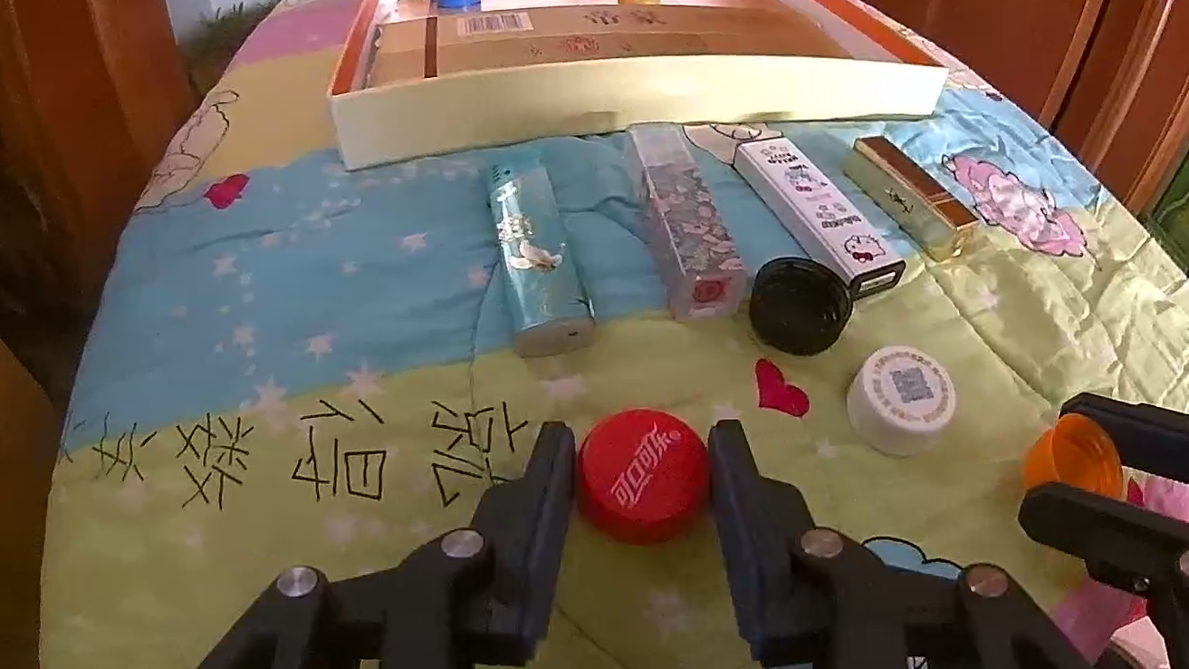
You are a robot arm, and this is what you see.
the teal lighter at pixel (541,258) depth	15.8 centimeters
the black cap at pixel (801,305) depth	15.5 centimeters
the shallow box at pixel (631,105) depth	21.8 centimeters
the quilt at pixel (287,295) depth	14.8 centimeters
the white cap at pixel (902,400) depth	13.2 centimeters
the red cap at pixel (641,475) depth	11.2 centimeters
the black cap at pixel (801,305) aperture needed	3.0 centimeters
